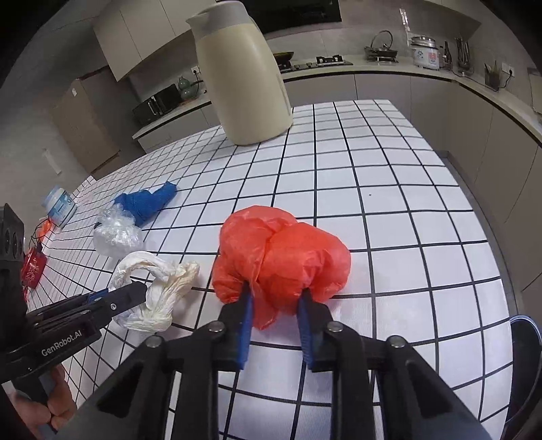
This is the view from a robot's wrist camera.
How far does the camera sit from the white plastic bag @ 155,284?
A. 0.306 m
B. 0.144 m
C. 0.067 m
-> B
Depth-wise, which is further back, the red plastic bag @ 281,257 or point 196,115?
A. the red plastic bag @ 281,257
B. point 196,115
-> B
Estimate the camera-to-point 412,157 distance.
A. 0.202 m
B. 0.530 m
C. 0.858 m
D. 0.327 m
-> A
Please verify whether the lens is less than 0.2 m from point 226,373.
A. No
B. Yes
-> B
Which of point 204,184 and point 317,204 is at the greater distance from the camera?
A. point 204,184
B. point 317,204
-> A
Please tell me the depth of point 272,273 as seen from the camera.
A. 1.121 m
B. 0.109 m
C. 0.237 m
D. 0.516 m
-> B
